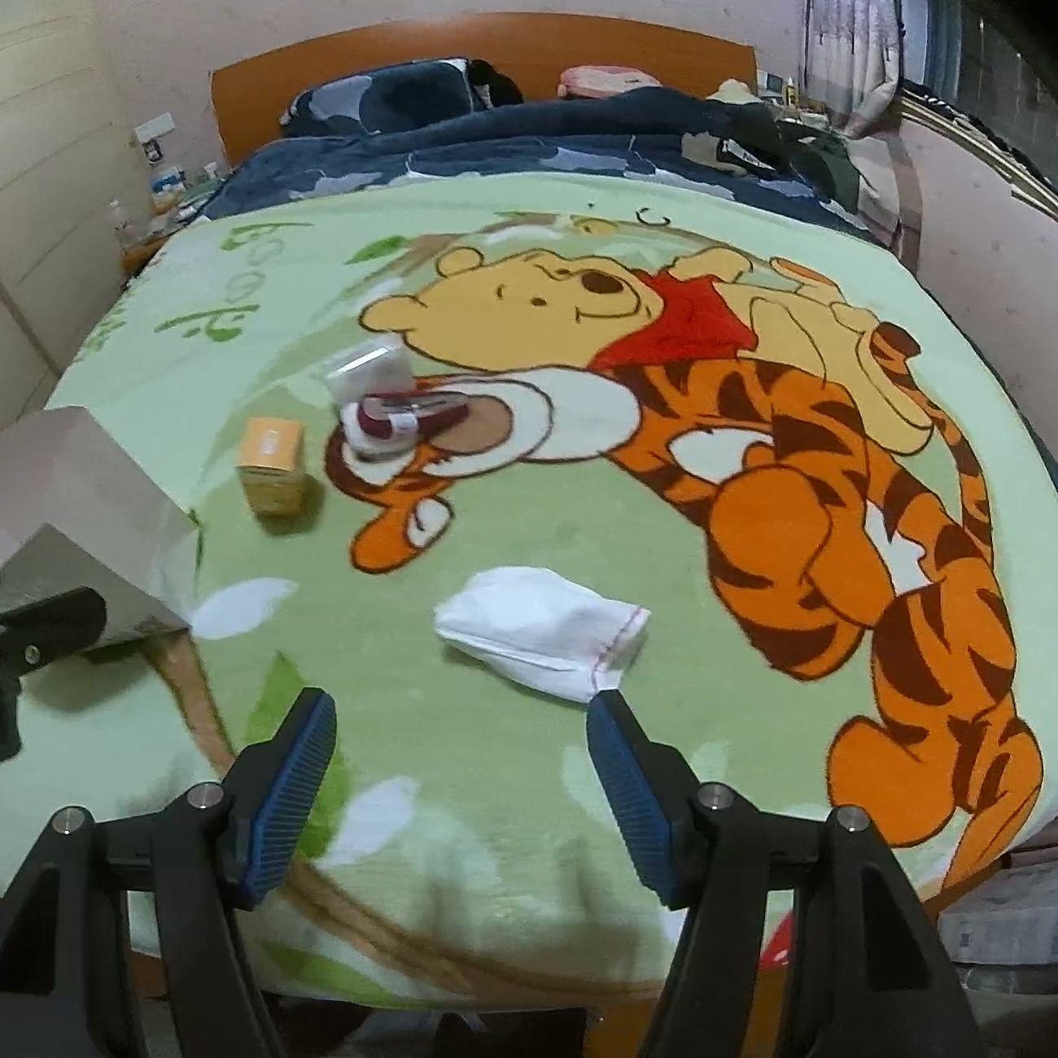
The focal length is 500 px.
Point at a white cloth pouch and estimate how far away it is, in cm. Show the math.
Pixel: (566, 640)
Opposite edges: (457, 595), (629, 665)
Size in pixels = √((629 - 457)² + (665 - 595)²) = 186 px
Actual size ≈ 12.1 cm
Depth = focal length × actual size / size in pixels = 500 × 12.1 / 186 = 32.5 cm
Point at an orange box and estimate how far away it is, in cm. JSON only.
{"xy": [272, 472], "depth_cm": 35.3}
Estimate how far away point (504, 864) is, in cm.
26.1
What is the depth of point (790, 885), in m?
0.062
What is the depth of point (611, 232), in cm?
60.0
